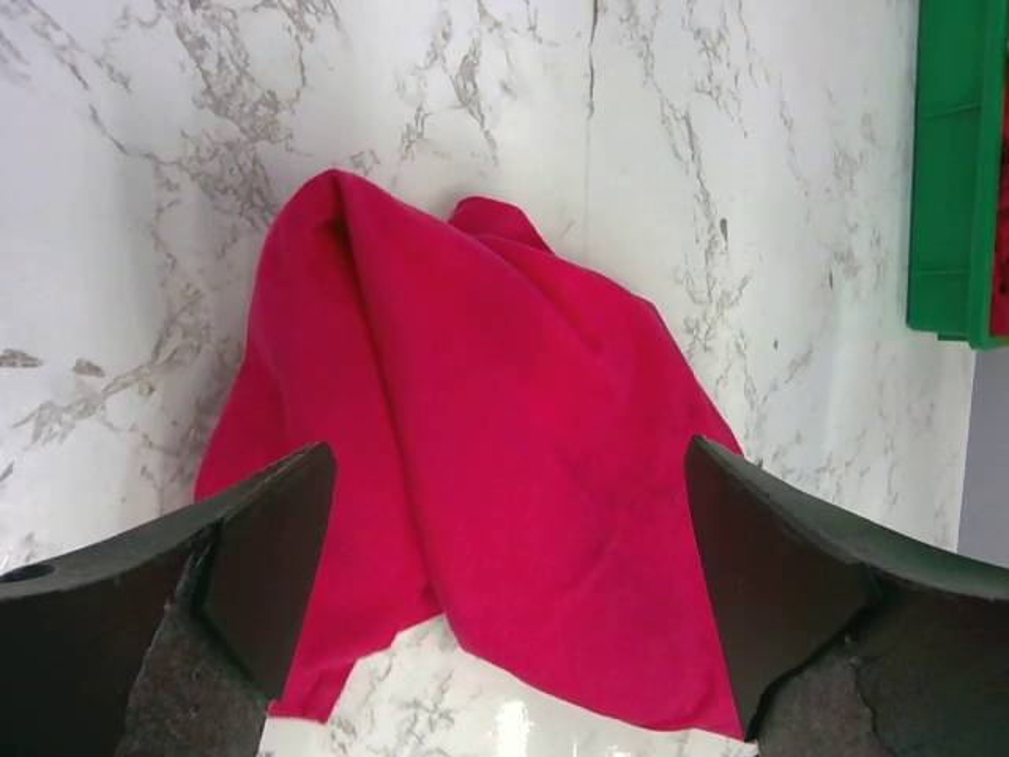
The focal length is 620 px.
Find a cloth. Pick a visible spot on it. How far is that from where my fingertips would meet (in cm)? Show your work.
Where the fingertips would meet: at (506, 458), depth ≈ 14.9 cm
Cloth: at (510, 406), depth ≈ 26.2 cm
Ahead = object depth - fingertip depth = 26.2 - 14.9 = 11.3 cm
Right of the fingertips ≈ 0.0 cm
Down from the fingertips ≈ -0.8 cm
Straight-line distance = sqrt(ahead^2 + right^2 + down^2) = sqrt(11.3^2 + 0.0^2 + (-0.8)^2) = 11.3 cm
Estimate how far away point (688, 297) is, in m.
0.370
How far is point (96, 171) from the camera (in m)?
0.204
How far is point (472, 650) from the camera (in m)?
0.278
